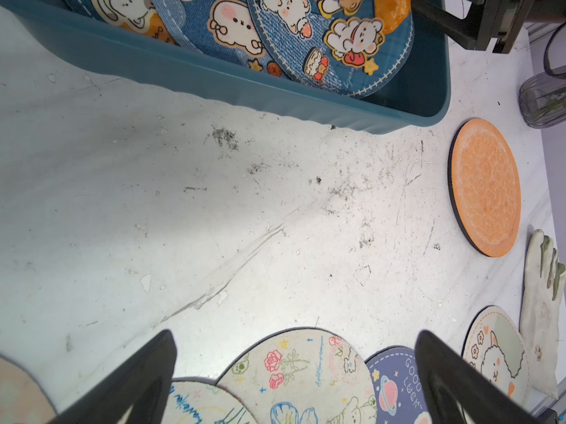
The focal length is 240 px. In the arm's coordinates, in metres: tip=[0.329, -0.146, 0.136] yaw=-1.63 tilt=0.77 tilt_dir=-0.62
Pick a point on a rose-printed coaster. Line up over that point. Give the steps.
Rose-printed coaster: pixel (300, 378)
Going straight down, the gripper lands at: (237, 297)
Offset right in the picture: about 0.059 m
Offset up in the picture: about -0.071 m
Picture right, in the arm's axes = (cos(yaw), sin(yaw)) = (cos(-1.63), sin(-1.63)) = (-0.059, -0.998)
Picture up, in the arm's axes = (-sin(yaw), cos(yaw)) = (0.998, -0.059)
Move = offset right * picture right + offset up * picture up = 0.059 * (-0.059, -0.998) + (-0.071) * (0.998, -0.059) = (-0.074, -0.055) m
Target = tip + move = (0.329, -0.146) + (-0.074, -0.055) = (0.255, -0.201) m
Distance to move = sqrt((-0.074)^2 + (-0.055)^2) = 0.092 m
Lined up already (within 0.02 m)? 0.092 >= 0.02, so no
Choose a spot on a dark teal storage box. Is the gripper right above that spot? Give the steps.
Dark teal storage box: pixel (95, 46)
Going straight down, the gripper lands at: (237, 297)
Offset right in the picture: about -0.091 m
Offset up in the picture: about 0.133 m
Picture right, in the arm's axes = (cos(yaw), sin(yaw)) = (cos(-1.63), sin(-1.63)) = (-0.059, -0.998)
Picture up, in the arm's axes = (-sin(yaw), cos(yaw)) = (0.998, -0.059)
Move = offset right * picture right + offset up * picture up = -0.091 * (-0.059, -0.998) + 0.133 * (0.998, -0.059) = (0.138, 0.083) m
Target = tip + move = (0.329, -0.146) + (0.138, 0.083) = (0.467, -0.063) m
Distance to move = sqrt(0.138^2 + 0.083^2) = 0.161 m
Lined up (within 0.02 m)? 0.161 >= 0.02, so no
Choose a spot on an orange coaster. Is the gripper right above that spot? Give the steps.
Orange coaster: pixel (484, 187)
Going straight down, the gripper lands at: (237, 297)
Offset right in the picture: about 0.391 m
Offset up in the picture: about 0.128 m
Picture right, in the arm's axes = (cos(yaw), sin(yaw)) = (cos(-1.63), sin(-1.63)) = (-0.059, -0.998)
Picture up, in the arm's axes = (-sin(yaw), cos(yaw)) = (0.998, -0.059)
Move = offset right * picture right + offset up * picture up = 0.391 * (-0.059, -0.998) + 0.128 * (0.998, -0.059) = (0.105, -0.398) m
Target = tip + move = (0.329, -0.146) + (0.105, -0.398) = (0.434, -0.544) m
Distance to move = sqrt(0.105^2 + (-0.398)^2) = 0.412 m
Lined up (within 0.02 m)? 0.412 >= 0.02, so no
